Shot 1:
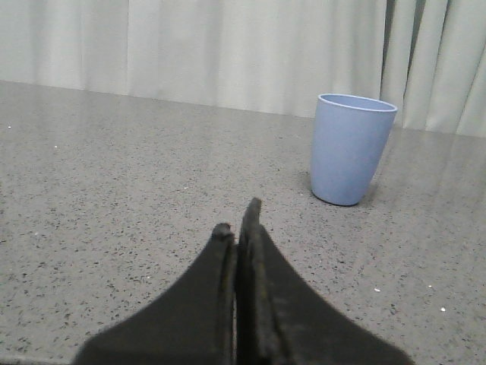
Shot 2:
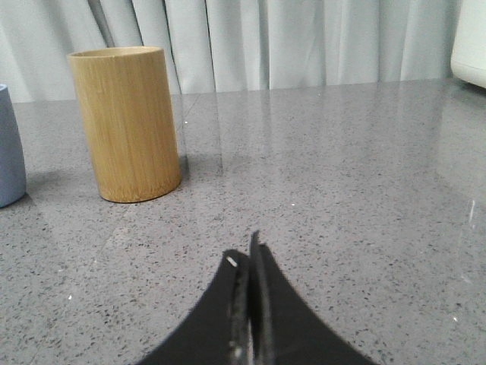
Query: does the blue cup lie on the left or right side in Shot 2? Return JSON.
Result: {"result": "left"}
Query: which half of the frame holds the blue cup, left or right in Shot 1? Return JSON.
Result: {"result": "right"}
